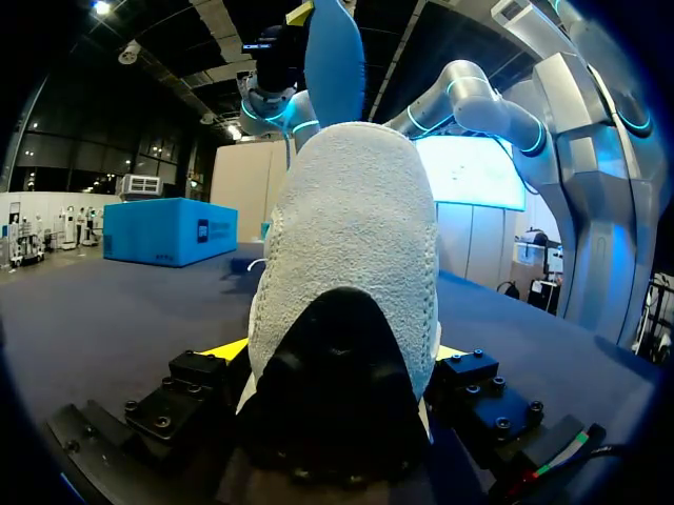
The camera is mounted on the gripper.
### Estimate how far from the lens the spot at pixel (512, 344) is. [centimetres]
About 16 cm.

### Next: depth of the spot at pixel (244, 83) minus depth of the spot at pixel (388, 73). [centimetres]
About -325 cm.

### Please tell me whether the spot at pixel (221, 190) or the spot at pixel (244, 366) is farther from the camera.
The spot at pixel (221, 190).

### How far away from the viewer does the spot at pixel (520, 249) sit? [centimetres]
About 212 cm.

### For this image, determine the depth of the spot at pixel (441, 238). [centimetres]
About 221 cm.

